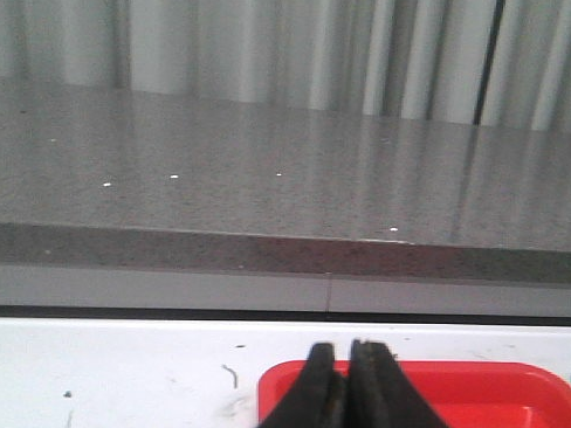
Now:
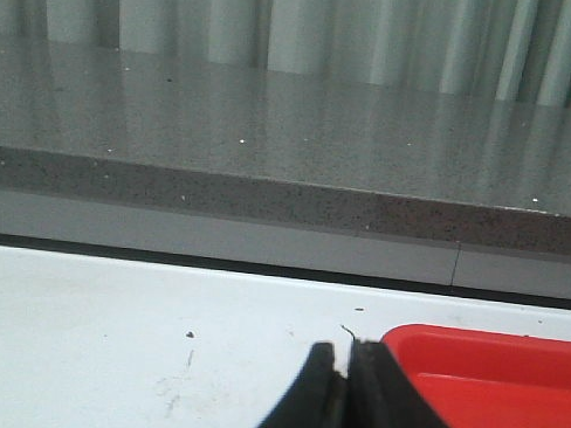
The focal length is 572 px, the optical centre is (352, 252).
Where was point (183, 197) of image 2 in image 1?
[46, 251]
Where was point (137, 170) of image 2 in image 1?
out of view
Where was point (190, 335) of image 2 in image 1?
[67, 394]
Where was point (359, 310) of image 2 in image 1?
[240, 347]
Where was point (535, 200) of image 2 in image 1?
[395, 229]
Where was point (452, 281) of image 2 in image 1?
[327, 307]
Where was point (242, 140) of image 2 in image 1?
[107, 184]
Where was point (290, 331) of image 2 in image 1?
[171, 379]
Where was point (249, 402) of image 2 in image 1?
out of view
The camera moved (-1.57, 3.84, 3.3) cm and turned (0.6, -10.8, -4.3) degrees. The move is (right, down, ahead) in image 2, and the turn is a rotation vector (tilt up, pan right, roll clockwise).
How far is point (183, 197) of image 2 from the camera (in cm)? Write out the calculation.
In image 1: (46, 251)
Lens distortion: small
With the camera's turn undone = (46, 251) rotated by (-0.6, 10.8, 4.3) degrees = (174, 240)
Disparity in y = 240 - 197 = 43 px
Pixels from centre = 240 - 252 = -12 px
Depth = (focal length · move down - pixels from centre · move ahead) / disparity = (572 · 3.84 - (-12) · 3.3) / 43 = (2196.48 - (-39.6)) / 43 = 2236.08 / 43 = 52.0 cm
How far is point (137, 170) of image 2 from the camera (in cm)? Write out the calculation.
In image 1: out of view, so can't triangulate
Depth ≈ 50.4 cm
